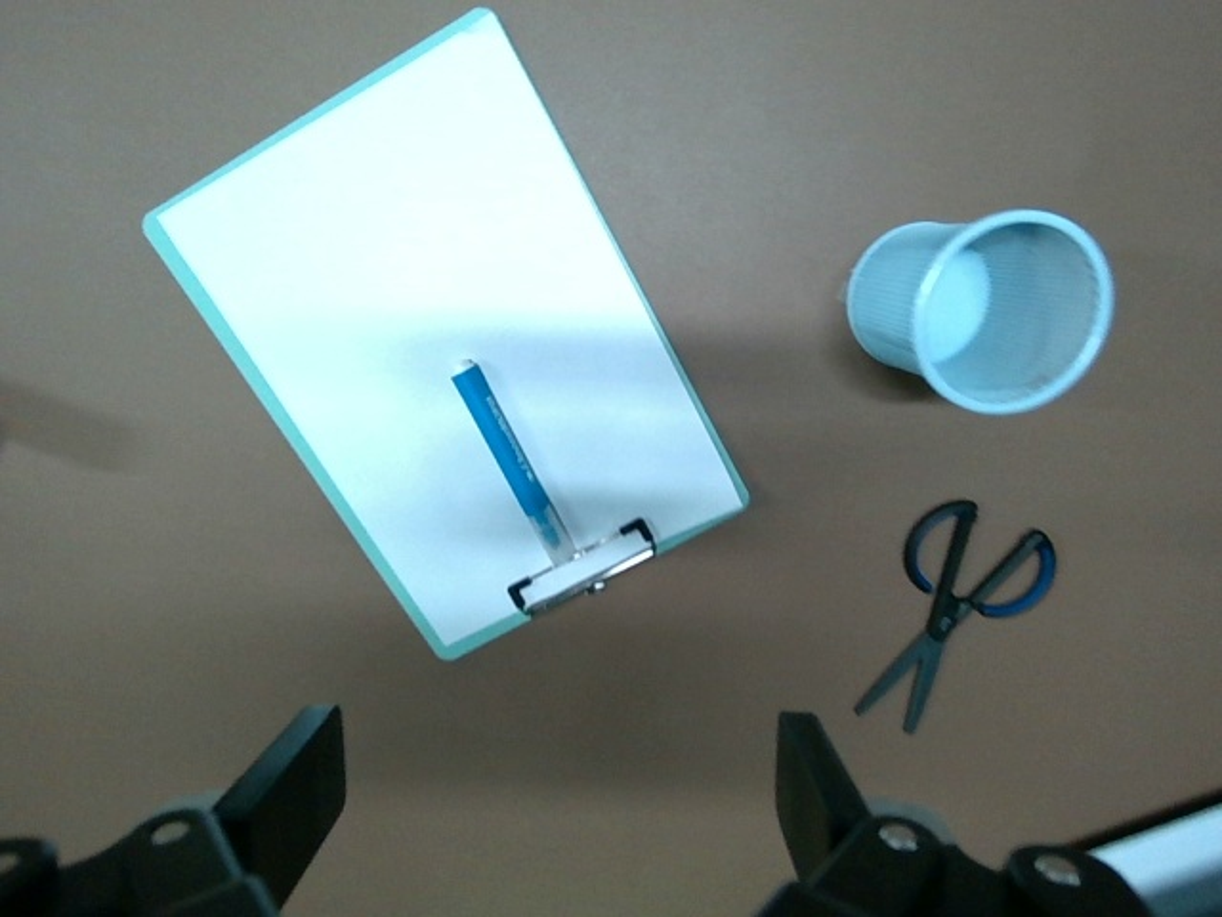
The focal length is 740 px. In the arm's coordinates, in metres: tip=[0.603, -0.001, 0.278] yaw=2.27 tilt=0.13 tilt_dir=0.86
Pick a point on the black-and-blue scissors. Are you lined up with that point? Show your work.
Black-and-blue scissors: at (961, 602)
Where the gripper would land: (581, 449)
Error right in the image: about 0.238 m
Error up in the image: about -0.104 m
Image right, in the arm's axes = (cos(yaw), sin(yaw)) = (cos(2.27), sin(2.27)) = (-0.644, 0.765)
Image up, in the arm's axes = (-sin(yaw), cos(yaw)) = (-0.765, -0.644)
Move = error right * image right + error up * image up = 0.238 * (-0.644, 0.765) + (-0.104) * (-0.765, -0.644) = (-0.074, 0.249) m
Goal = tip + move = (0.603, -0.001) + (-0.074, 0.249) = (0.529, 0.248) m
Distance to move = sqrt((-0.074)^2 + 0.249^2) = 0.260 m
Lined up (within 0.02 m)? 0.260 >= 0.02, so no
